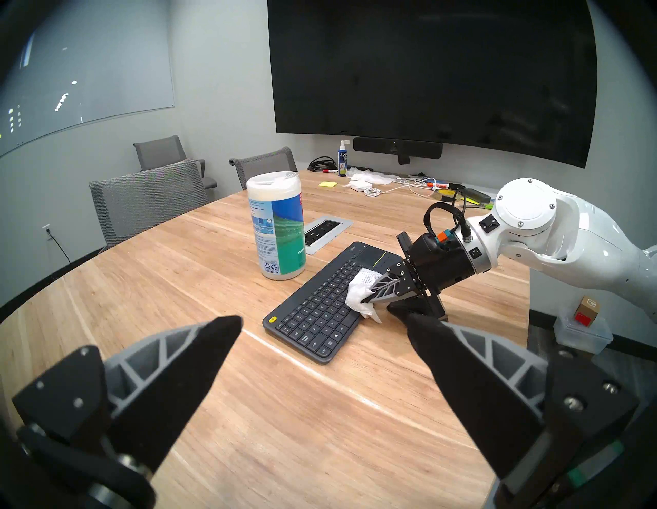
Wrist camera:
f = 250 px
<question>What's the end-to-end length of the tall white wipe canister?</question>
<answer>225 millimetres</answer>
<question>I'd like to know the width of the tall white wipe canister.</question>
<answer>101 millimetres</answer>
